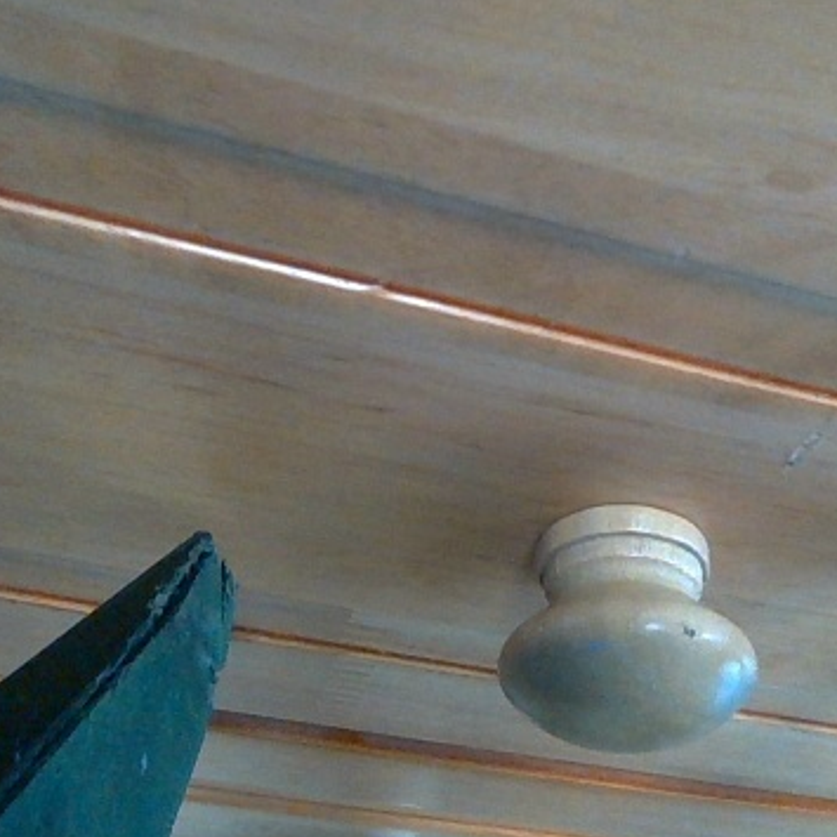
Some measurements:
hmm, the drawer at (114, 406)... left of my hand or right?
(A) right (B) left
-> (B)
